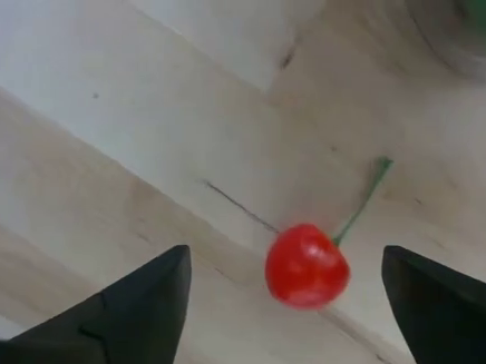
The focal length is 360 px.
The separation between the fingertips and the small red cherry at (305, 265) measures 0.3 centimeters.
